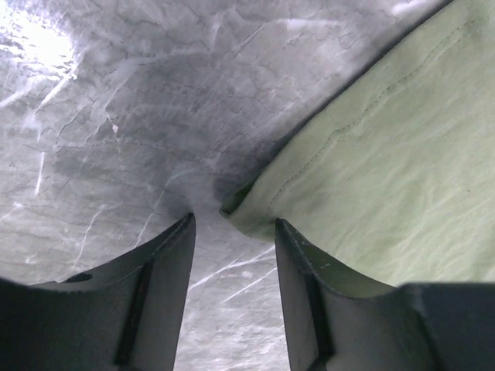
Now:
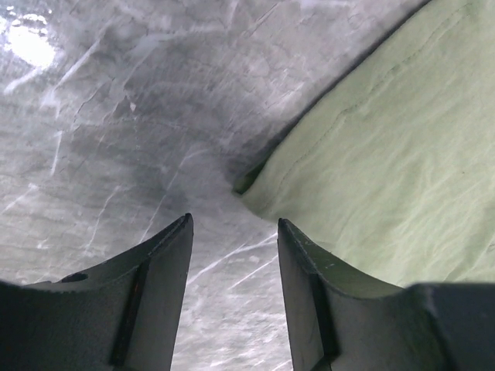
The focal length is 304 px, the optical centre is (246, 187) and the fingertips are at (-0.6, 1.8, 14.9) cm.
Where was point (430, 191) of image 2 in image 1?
[432, 209]
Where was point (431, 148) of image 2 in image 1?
[433, 166]
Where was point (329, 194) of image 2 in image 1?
[323, 213]
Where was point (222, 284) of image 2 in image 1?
[214, 298]
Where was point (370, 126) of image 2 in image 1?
[365, 146]
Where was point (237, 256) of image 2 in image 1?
[229, 272]
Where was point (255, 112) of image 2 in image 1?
[243, 132]
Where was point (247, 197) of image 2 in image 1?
[237, 216]
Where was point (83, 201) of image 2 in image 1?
[70, 219]
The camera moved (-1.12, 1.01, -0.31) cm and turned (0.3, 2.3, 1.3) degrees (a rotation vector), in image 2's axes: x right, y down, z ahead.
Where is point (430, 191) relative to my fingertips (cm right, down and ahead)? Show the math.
Match in image 1: (432, 209)
Lens distortion: small
Without the rotation = (432, 209) rotated by (-0.3, -2.3, -1.3) degrees = (416, 206)
Parallax in y = 206 - 191 = 15 px
Pixels from centre = 206 - 187 = 19 px
Depth = (focal length * move down - pixels from centre * move ahead) / parallax = (304 * 1.01 - 19 * (-0.31)) / 15 = (307.04 - (-5.89)) / 15 = 312.93 / 15 = 20.9 cm
Right of the camera: about 12.8 cm
Down from the camera: about 0.3 cm
From the fingertips = (right, down, depth) - fingertips = (12.8, 0.3, 20.9) - (-0.6, 1.8, 14.9) = (13.4, -1.5, 6.0) cm
Between the fingers? no
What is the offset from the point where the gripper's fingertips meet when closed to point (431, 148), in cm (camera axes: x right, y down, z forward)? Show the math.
Match in image 1: (433, 166)
Lens distortion: small
Without the rotation = (433, 166) rotated by (-0.3, -2.3, -1.3) degrees = (416, 164)
Parallax in y = 164 - 148 = 16 px
Pixels from centre = 164 - 187 = -23 px
Depth = (focal length * move down - pixels from centre * move ahead) / parallax = (304 * 1.01 - (-23) * (-0.31)) / 16 = (307.04 - 7.13) / 16 = 299.91 / 16 = 18.7 cm
Right of the camera: about 11.5 cm
Down from the camera: about -2.5 cm
From the fingertips = (right, down, depth) - fingertips = (11.5, -2.5, 18.7) - (-0.6, 1.8, 14.9) = (12.1, -4.3, 3.8) cm
Between the fingers? no
